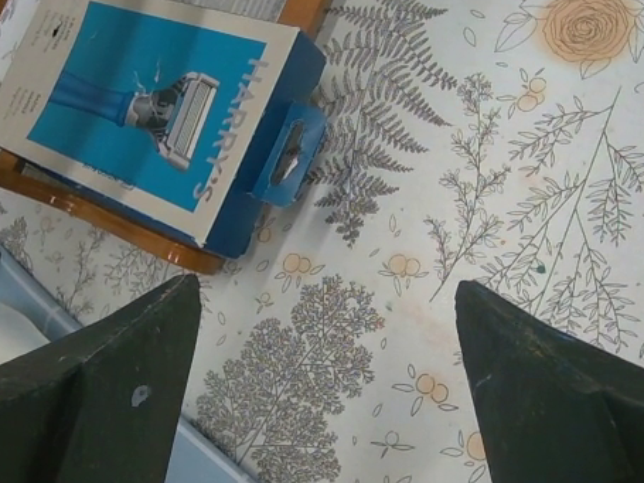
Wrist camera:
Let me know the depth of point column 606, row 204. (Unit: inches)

10.1 in

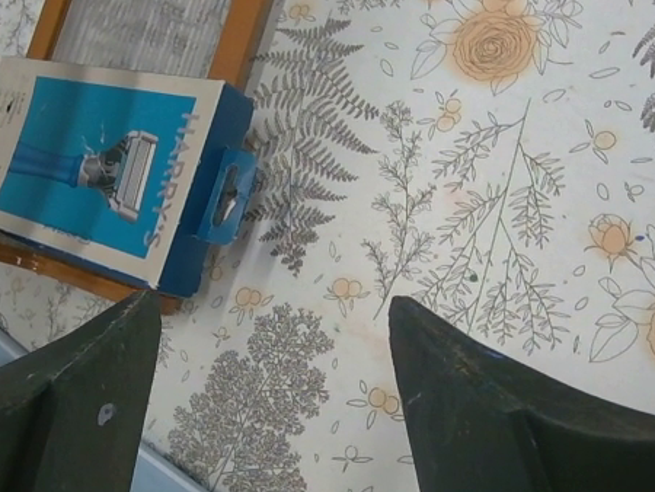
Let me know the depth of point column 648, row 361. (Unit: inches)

10.4 in

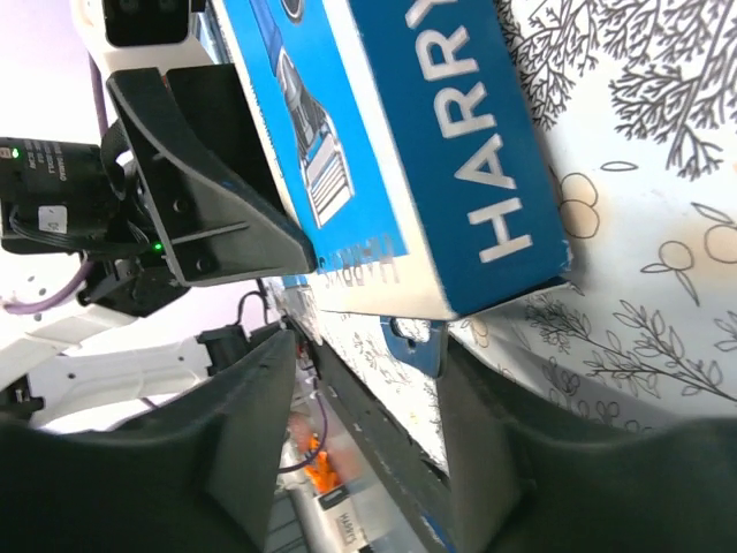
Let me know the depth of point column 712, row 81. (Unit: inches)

2.6 in

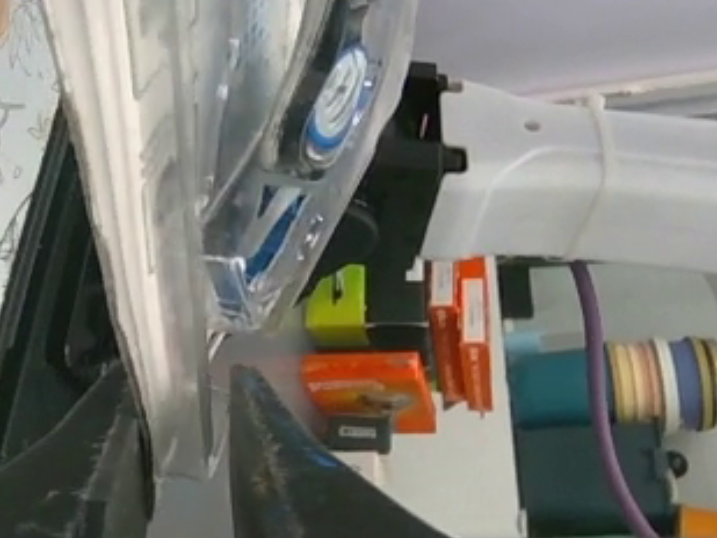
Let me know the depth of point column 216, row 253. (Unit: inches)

4.9 in

